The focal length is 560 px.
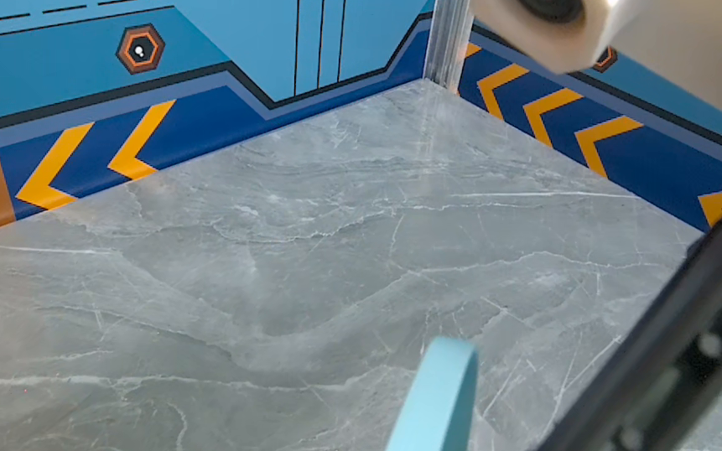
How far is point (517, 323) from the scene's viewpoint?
47.6cm

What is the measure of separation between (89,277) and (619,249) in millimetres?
490

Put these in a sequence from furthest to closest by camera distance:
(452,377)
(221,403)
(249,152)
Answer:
(249,152), (221,403), (452,377)

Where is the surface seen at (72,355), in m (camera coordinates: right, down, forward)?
(-0.201, 0.083, 0.405)

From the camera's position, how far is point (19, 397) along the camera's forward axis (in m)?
0.377

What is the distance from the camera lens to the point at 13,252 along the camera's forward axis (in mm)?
471

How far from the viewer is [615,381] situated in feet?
0.254

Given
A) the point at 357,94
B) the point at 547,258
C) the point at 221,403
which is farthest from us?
the point at 357,94

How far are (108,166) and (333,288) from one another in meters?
0.266

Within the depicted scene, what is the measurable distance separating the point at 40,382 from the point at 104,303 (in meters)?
0.071

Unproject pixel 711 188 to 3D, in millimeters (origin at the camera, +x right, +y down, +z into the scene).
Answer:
(408, -42, 643)

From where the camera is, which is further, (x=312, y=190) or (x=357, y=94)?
(x=357, y=94)

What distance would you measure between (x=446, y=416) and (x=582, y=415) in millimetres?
25

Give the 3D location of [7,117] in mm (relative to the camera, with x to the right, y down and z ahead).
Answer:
(-296, -87, 479)

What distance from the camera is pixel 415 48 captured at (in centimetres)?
81.6

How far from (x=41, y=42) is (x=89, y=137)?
0.094m

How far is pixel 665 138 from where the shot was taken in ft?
2.176

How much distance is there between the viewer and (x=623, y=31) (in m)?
0.112

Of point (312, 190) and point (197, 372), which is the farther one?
point (312, 190)

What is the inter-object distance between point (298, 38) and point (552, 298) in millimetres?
392

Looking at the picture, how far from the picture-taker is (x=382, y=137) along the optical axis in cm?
67.3

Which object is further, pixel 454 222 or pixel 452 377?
pixel 454 222

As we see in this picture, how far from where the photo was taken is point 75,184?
0.551 metres
